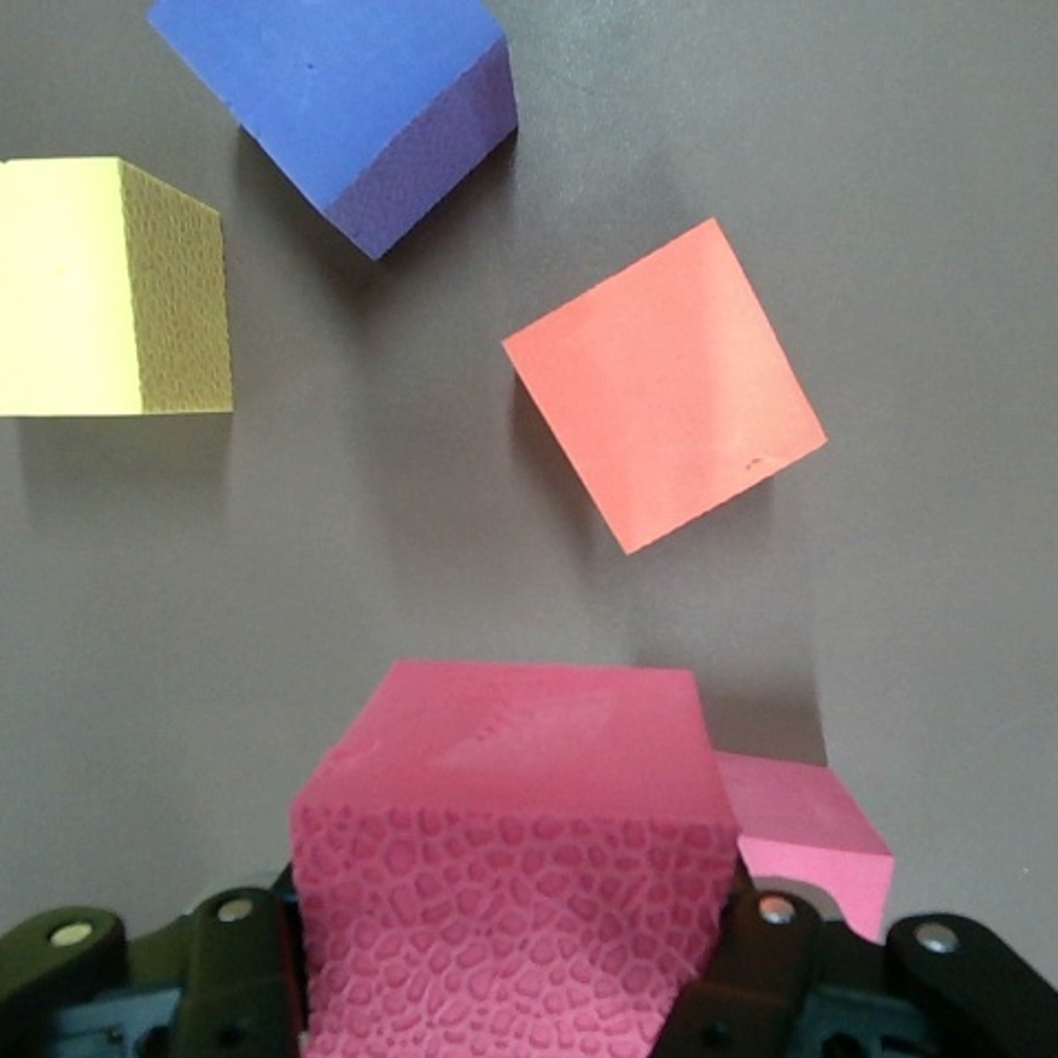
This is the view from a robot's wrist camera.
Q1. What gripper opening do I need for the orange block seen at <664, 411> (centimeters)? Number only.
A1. 5.9

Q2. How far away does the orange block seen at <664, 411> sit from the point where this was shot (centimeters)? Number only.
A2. 21.2

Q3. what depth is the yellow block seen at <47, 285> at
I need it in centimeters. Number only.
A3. 20.4

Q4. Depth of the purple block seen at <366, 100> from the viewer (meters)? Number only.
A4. 0.199

